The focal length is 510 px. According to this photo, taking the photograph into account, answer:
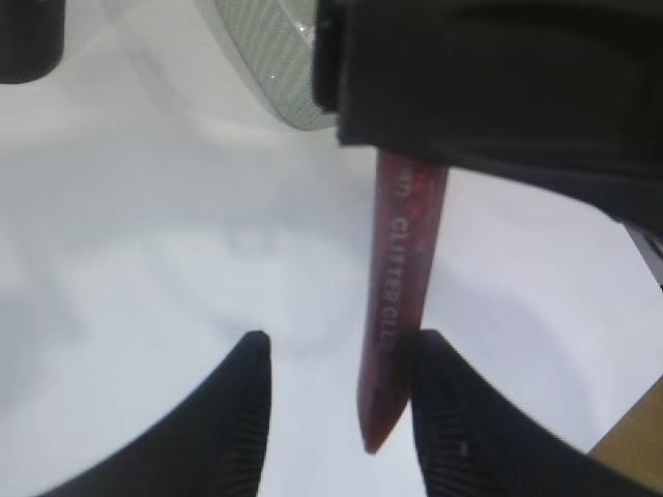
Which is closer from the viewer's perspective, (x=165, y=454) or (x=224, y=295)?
(x=165, y=454)

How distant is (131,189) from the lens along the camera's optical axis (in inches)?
14.30

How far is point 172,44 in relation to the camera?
16.92 inches

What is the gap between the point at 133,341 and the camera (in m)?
0.325

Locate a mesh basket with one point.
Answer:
(264, 62)

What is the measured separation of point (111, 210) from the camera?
351 mm

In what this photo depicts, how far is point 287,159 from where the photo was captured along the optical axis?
439 millimetres

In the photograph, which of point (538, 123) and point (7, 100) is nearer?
point (538, 123)

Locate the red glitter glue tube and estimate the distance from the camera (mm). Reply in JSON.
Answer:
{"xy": [399, 312], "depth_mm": 115}

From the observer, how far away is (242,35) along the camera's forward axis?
1.430 ft

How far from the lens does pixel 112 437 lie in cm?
30.1

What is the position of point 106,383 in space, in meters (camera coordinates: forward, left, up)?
(0.309, 0.136, -0.092)

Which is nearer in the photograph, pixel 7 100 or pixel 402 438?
pixel 7 100

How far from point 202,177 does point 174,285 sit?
90 millimetres

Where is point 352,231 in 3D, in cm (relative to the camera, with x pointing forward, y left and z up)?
(44.2, -1.8, 0.0)

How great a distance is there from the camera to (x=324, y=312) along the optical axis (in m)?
0.398

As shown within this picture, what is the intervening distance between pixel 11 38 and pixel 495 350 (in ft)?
1.448

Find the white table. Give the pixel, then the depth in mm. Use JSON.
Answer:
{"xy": [136, 238], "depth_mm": 351}

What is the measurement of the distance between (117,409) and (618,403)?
472mm

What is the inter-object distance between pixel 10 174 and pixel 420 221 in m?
0.319
